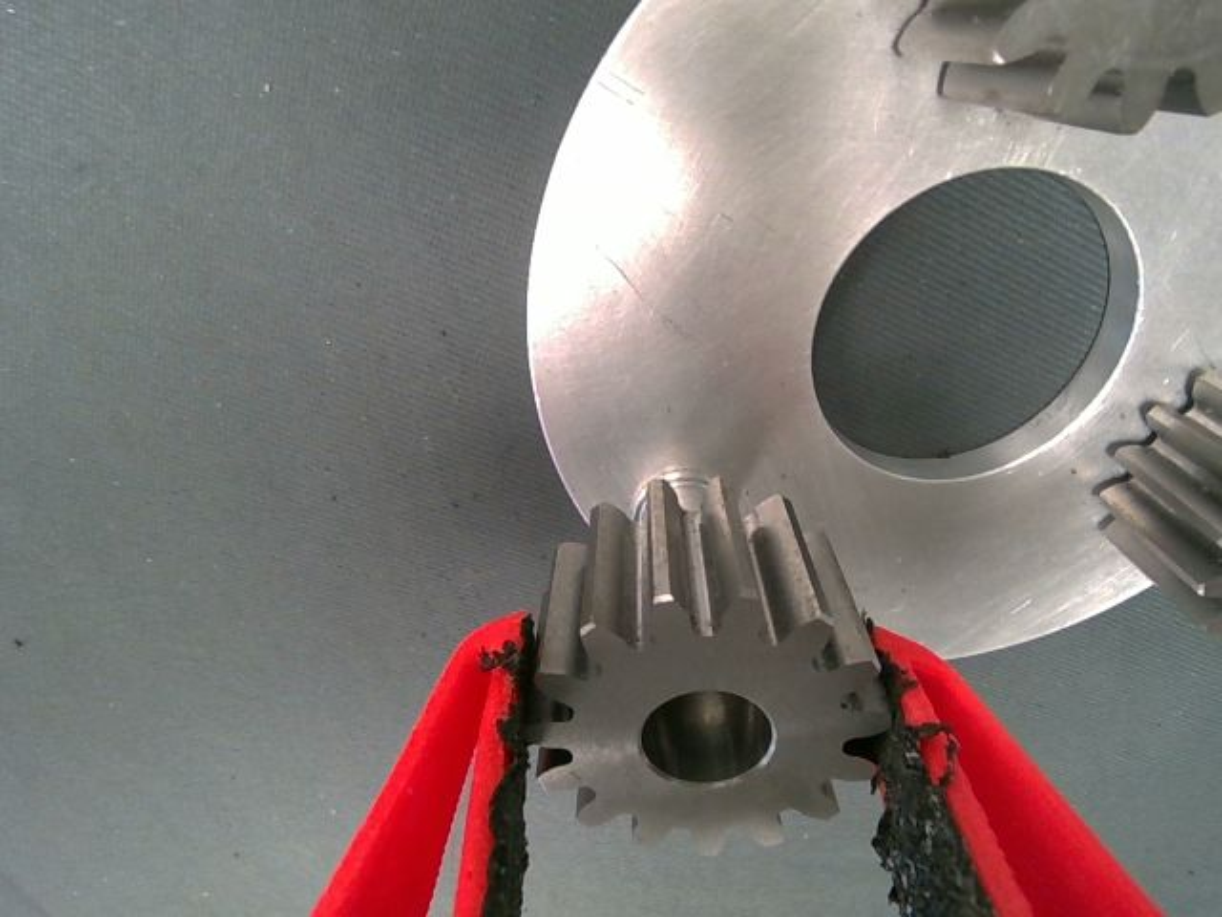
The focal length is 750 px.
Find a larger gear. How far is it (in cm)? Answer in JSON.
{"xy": [707, 677], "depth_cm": 8.0}
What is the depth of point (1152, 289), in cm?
11.6
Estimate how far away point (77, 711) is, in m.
0.16
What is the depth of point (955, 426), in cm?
13.0
